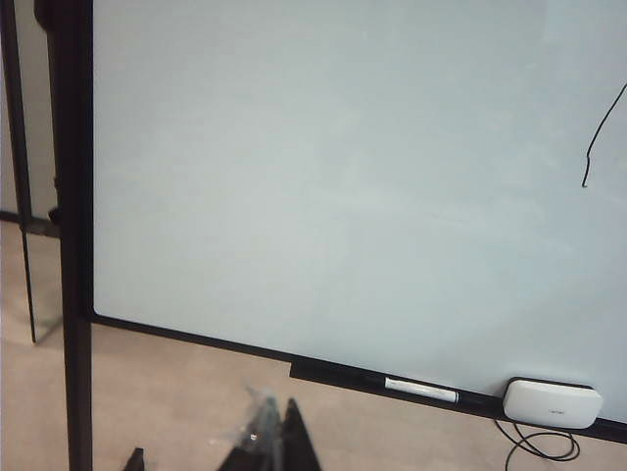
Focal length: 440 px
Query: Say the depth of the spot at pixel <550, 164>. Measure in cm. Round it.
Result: Looks like 52 cm.
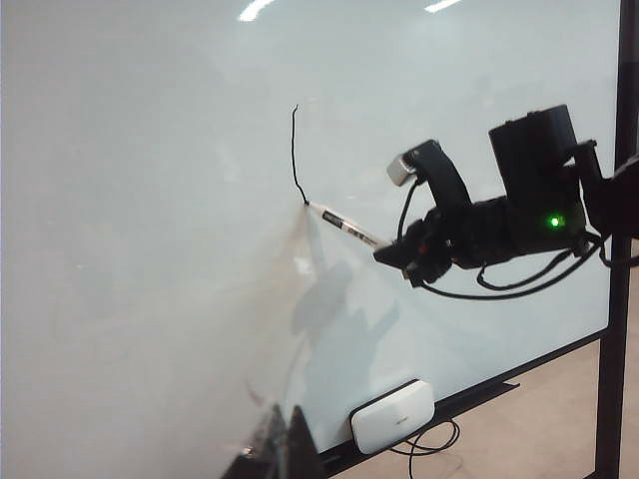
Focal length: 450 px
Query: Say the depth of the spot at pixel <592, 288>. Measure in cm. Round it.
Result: Looks like 82 cm.
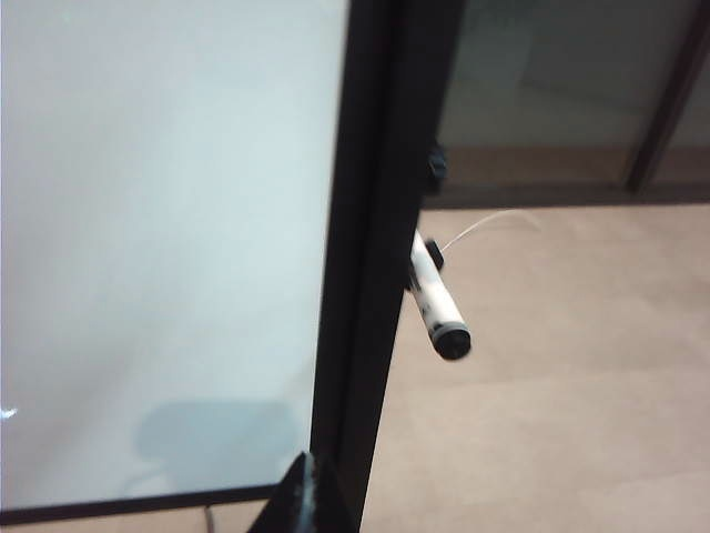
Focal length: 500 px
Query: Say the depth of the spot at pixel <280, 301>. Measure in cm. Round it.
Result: Looks like 24 cm.
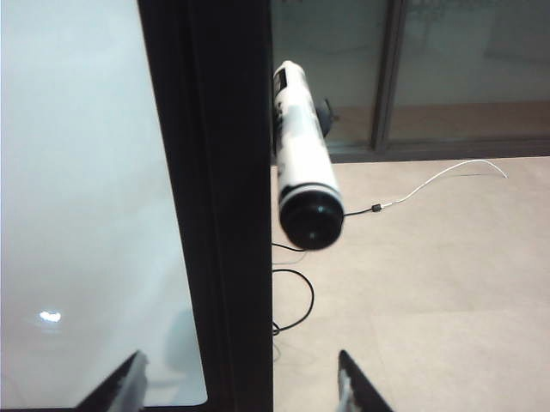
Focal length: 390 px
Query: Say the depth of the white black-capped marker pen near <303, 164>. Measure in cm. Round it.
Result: Looks like 10 cm.
